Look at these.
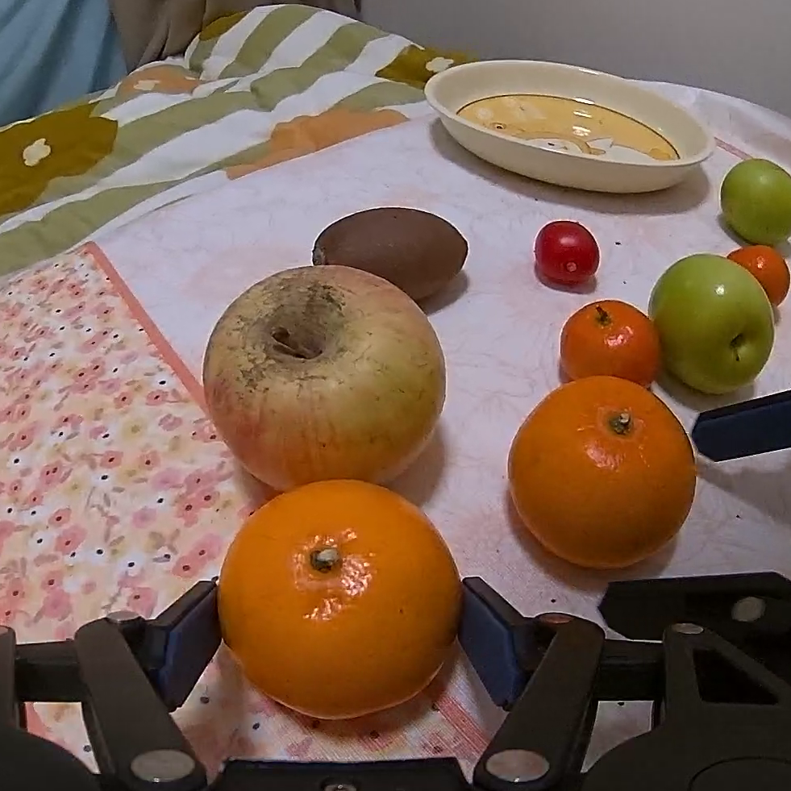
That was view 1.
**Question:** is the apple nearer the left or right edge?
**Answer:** Right.

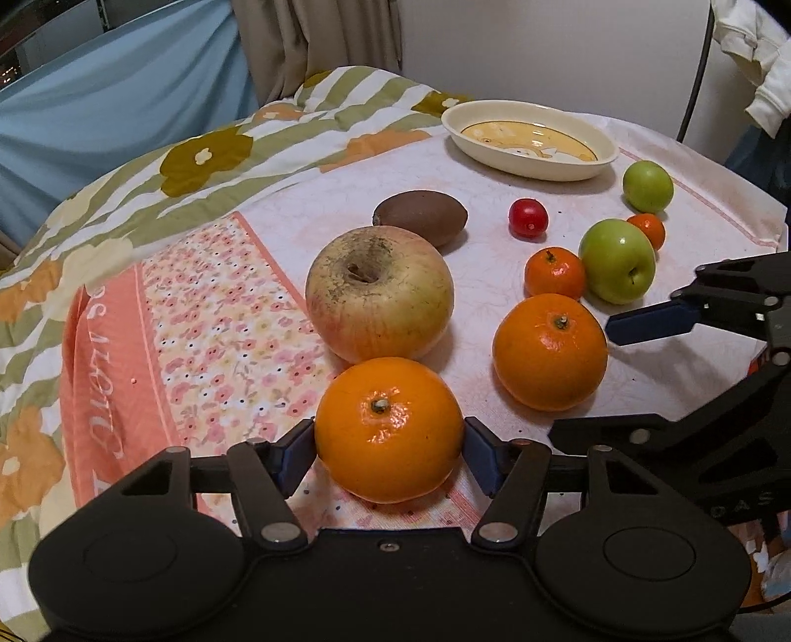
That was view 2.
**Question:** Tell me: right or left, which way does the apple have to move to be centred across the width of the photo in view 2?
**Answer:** Left.

